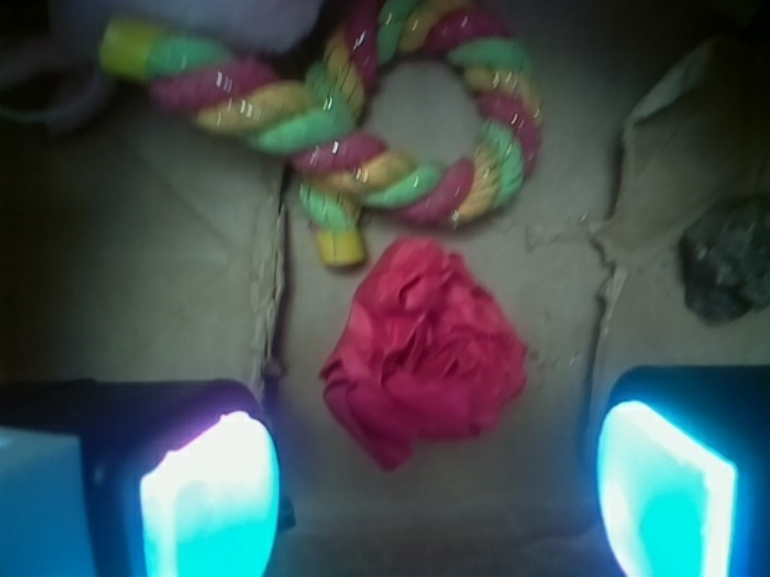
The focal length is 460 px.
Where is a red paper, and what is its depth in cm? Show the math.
Location: (422, 348)
Opposite edges: (357, 291), (482, 432)
Span in the image = sqrt((482 - 357)^2 + (432 - 291)^2) = 188 px
True span: about 4.6 cm
Depth = focal length * true span / span in the image = 460 * 4.6 / 188 = 11.3 cm
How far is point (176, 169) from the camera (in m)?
0.133
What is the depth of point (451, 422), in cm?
9.8
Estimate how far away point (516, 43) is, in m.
0.127
